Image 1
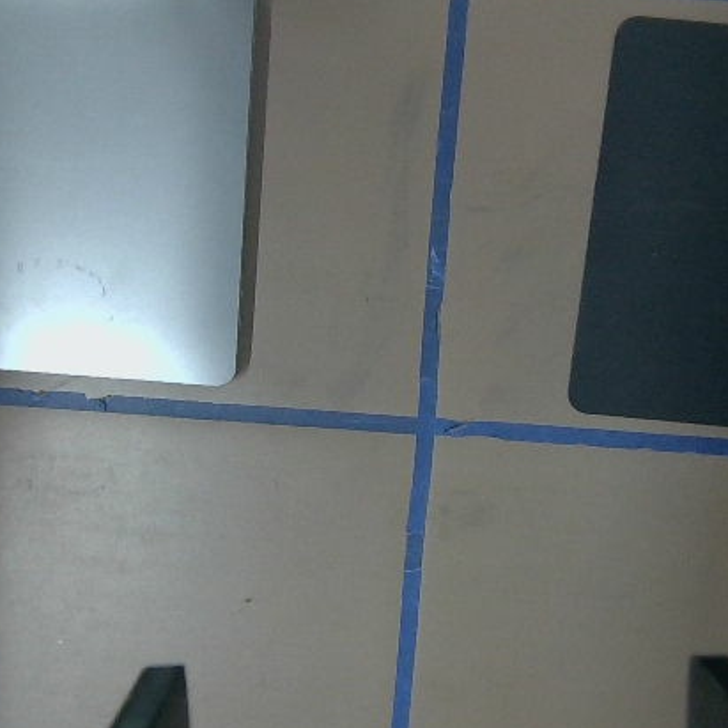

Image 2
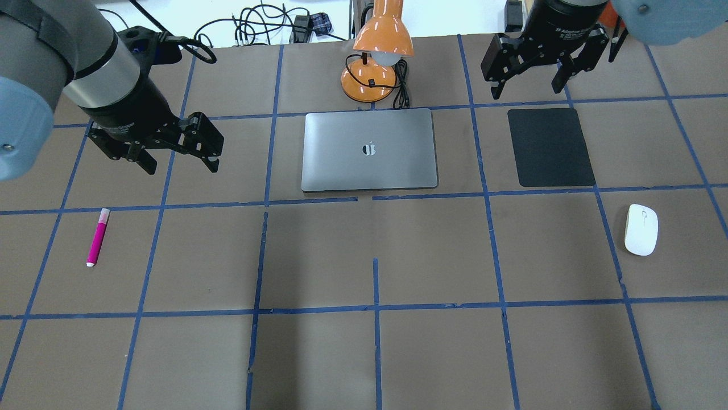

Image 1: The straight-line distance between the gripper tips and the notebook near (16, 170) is 38.3 cm.
